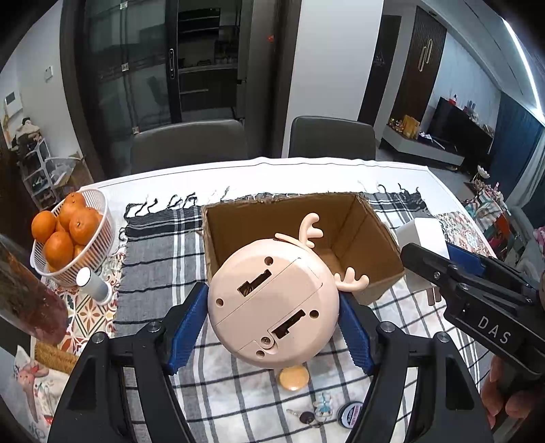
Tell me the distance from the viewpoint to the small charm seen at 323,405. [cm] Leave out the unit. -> 21.2
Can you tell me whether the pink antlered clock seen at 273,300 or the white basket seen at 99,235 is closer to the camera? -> pink antlered clock
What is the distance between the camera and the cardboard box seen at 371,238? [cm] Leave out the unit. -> 28.6
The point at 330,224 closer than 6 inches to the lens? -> No
